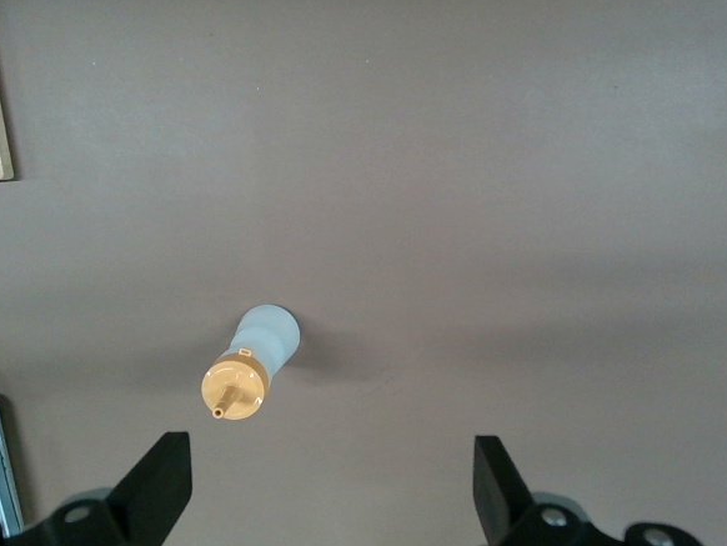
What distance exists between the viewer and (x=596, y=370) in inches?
22.12

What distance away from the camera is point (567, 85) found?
50.4cm

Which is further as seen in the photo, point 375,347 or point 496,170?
point 375,347

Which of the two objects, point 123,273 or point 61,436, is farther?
point 61,436

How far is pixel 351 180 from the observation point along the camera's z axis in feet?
1.733

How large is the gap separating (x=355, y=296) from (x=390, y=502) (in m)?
0.267

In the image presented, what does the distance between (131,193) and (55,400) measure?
0.901 ft

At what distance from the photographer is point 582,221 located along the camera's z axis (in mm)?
530

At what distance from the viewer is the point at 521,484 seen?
0.119m

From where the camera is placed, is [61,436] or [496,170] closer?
[496,170]

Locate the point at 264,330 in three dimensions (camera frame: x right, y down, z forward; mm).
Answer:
(-98, 57, 481)

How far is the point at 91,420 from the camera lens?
0.590m

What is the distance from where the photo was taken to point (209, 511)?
609 mm

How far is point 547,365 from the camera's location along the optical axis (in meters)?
0.562

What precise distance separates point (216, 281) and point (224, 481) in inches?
10.00

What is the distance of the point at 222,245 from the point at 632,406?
515 millimetres

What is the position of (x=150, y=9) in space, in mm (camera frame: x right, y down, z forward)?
(-223, -276, 501)

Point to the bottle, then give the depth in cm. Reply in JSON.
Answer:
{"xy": [256, 351], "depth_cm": 43.1}
